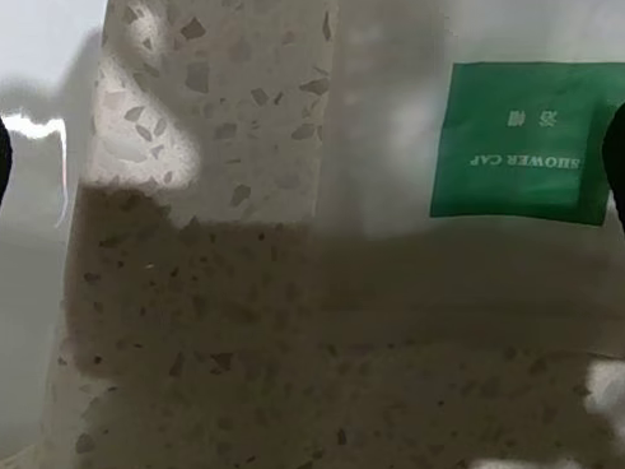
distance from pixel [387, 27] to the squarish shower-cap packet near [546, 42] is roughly 24 mm
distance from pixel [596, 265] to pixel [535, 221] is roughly 15 mm
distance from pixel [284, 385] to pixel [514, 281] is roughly 46 mm
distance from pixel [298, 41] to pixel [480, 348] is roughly 65 mm
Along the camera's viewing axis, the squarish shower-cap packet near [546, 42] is 125 mm out.
